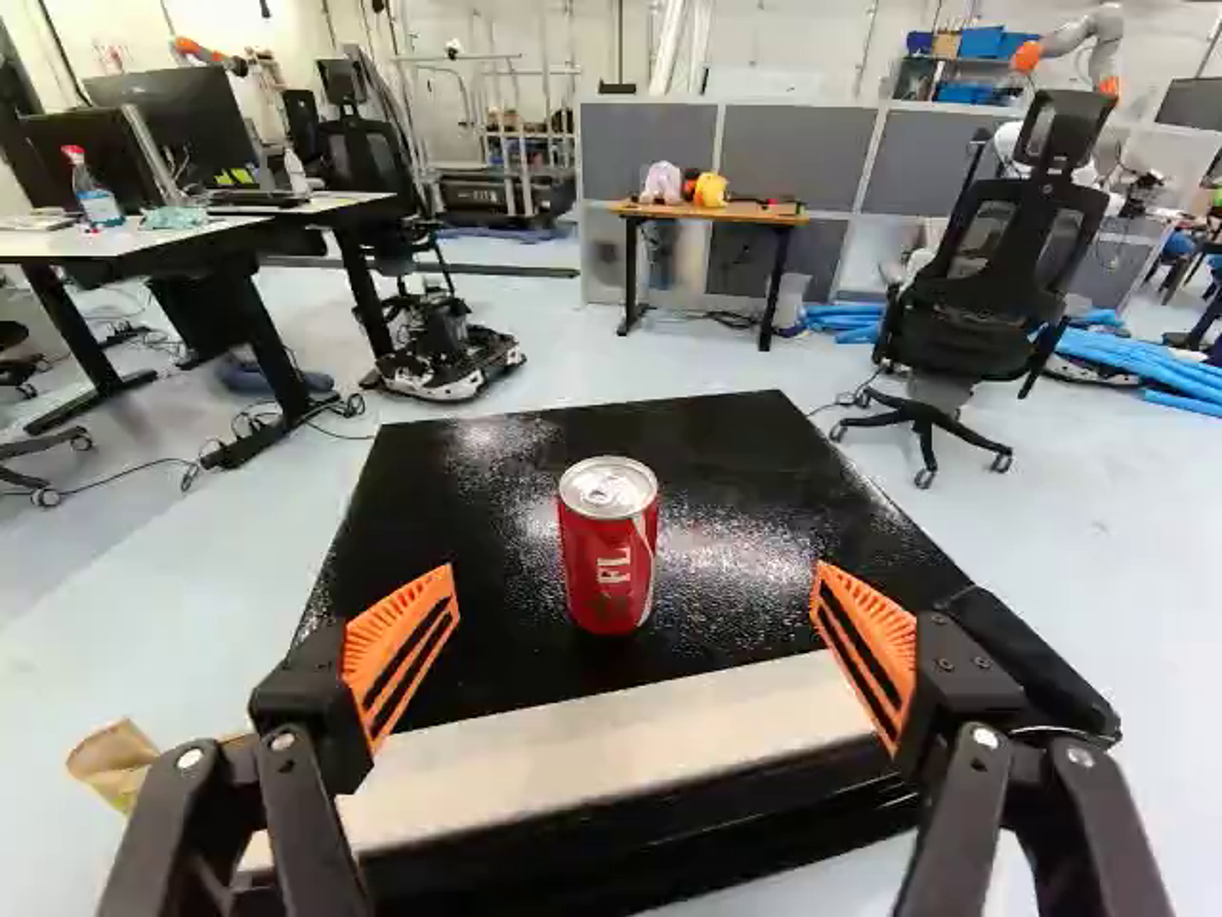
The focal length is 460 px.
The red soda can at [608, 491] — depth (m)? 0.252 m
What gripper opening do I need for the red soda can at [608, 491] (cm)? 5.3 cm
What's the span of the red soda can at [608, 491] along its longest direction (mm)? 112 mm
